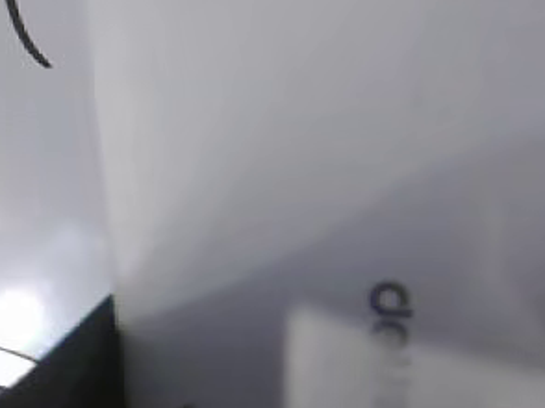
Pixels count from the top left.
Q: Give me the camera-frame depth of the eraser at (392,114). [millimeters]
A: 88mm
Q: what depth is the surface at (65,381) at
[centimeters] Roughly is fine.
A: 10cm
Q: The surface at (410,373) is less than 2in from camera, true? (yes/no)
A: no
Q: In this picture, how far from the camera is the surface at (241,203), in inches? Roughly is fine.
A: 4in
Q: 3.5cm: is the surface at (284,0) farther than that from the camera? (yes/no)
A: yes
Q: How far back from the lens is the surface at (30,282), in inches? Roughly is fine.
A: 9in
